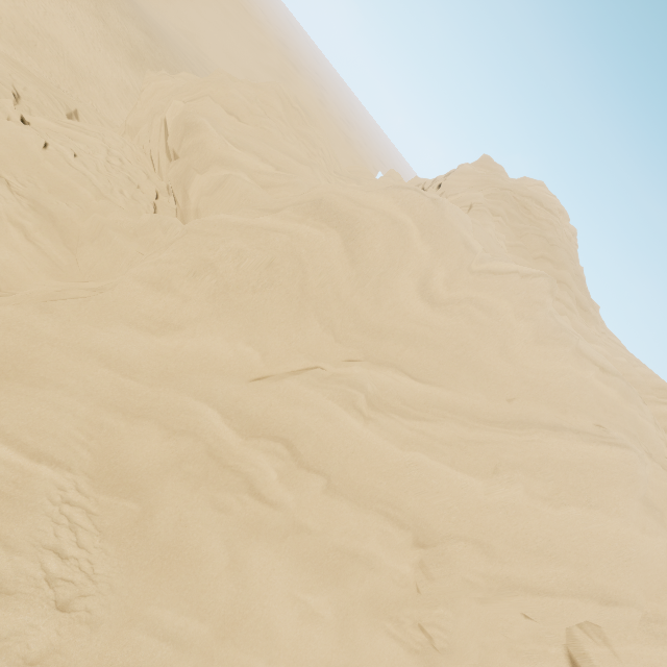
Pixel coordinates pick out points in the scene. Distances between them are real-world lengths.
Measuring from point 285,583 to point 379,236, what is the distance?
7325 mm

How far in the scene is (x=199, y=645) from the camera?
5.64 metres

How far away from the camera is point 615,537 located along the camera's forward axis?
24.5 ft

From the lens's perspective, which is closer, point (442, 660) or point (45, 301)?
point (45, 301)

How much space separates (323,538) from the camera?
22.6ft

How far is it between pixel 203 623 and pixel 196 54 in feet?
318

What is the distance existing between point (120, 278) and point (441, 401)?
8534 mm

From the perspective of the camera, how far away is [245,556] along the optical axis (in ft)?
20.7

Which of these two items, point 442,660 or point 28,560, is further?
point 442,660

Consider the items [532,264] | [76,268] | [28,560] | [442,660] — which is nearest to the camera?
[28,560]

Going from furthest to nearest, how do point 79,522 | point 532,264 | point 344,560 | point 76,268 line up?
point 532,264 > point 76,268 > point 344,560 > point 79,522

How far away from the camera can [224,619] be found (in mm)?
5934

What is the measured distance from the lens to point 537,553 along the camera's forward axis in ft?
24.7

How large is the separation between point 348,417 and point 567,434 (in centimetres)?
527

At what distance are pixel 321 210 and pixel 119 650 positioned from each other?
27.5ft

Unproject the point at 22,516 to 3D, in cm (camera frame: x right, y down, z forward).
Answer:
(-479, 282, 514)

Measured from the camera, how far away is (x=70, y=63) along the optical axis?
3366cm

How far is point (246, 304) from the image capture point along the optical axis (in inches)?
286

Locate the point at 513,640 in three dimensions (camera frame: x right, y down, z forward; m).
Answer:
(4.61, 7.87, 8.55)

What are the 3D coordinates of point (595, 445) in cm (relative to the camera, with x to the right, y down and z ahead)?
(607, 259, 772)

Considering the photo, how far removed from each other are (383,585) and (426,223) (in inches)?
324

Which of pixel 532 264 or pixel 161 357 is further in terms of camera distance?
pixel 532 264

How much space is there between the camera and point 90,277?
11.5 m
